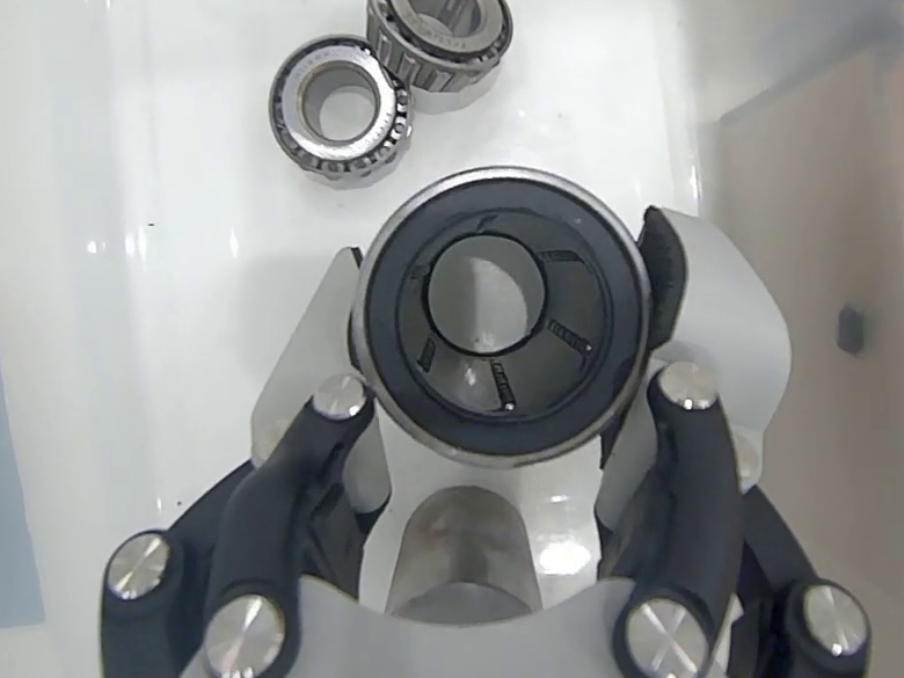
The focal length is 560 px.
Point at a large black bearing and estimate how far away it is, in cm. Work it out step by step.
Location: (476, 389)
Edge pixels: (489, 463), (510, 168)
Apparent size = sqrt((510 - 489)**2 + (463 - 168)**2) = 296 px
True size ~ 5.1 cm
Distance = focal length * true size / apparent size = 560 * 5.1 / 296 = 9.6 cm
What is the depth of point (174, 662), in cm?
6.3
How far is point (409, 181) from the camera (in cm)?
16.1
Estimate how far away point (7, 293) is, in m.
0.161
